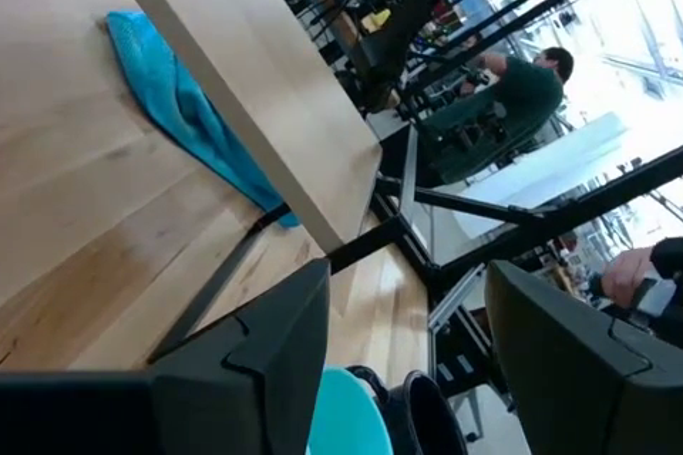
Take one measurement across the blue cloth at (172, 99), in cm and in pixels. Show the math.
True size ≈ 19.4 cm
Edge pixels: (110, 15), (240, 191)
Apparent size = √((240 − 110)² + (191 − 15)²) = 219 px
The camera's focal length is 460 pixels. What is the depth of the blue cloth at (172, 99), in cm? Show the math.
Distance = focal length × true size / apparent size = 460 × 19.4 / 219 = 40.7 cm
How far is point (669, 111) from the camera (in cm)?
380.9
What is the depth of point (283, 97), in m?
0.268
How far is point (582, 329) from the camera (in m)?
0.069
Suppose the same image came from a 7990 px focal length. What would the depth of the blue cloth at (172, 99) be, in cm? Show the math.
Distance = focal length × true size / apparent size = 7990 × 19.4 / 219 = 707.8 cm
